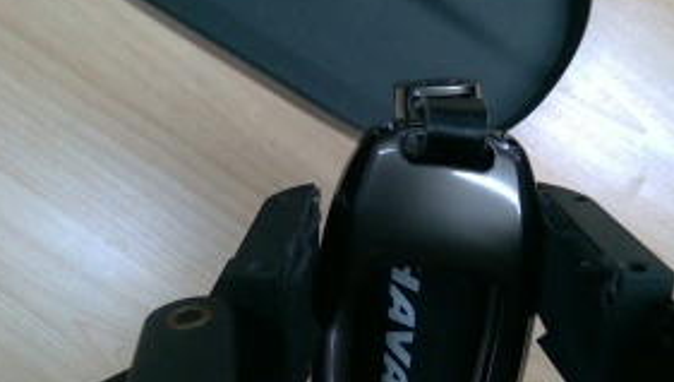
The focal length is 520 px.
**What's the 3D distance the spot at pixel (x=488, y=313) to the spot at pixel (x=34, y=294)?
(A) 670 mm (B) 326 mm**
B

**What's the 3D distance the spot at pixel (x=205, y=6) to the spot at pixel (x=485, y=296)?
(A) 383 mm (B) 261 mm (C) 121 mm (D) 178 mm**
B

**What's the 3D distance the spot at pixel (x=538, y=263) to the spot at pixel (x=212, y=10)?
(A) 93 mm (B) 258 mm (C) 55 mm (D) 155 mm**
B

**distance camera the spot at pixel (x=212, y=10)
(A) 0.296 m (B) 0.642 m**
A

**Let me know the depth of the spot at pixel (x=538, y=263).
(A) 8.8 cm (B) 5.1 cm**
A

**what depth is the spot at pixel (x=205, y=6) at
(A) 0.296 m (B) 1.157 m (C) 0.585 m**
A

